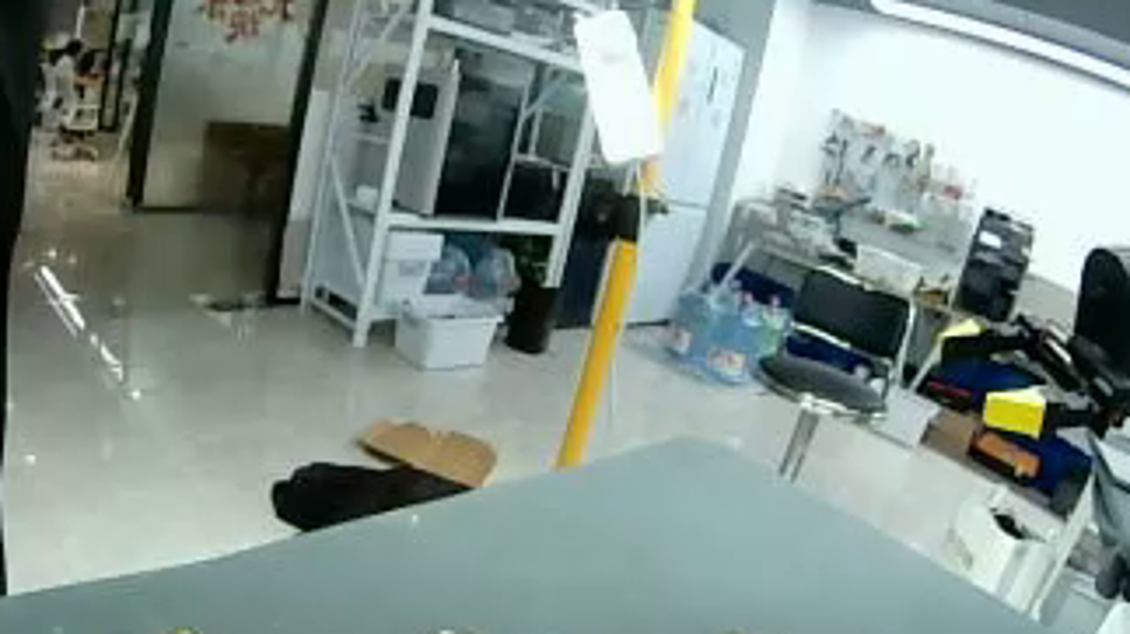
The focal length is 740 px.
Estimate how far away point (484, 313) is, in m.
3.278
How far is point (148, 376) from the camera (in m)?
2.486
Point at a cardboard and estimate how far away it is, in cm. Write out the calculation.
Position in the image: (460, 457)
Endpoints: (369, 428), (492, 469)
Size in the image = sqrt((492 - 369)**2 + (469 - 428)**2) = 130 px
Actual size ~ 42.6 cm
Depth = focal length * actual size / size in the image = 740 * 42.6 / 130 = 242.5 cm
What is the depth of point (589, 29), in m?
1.104
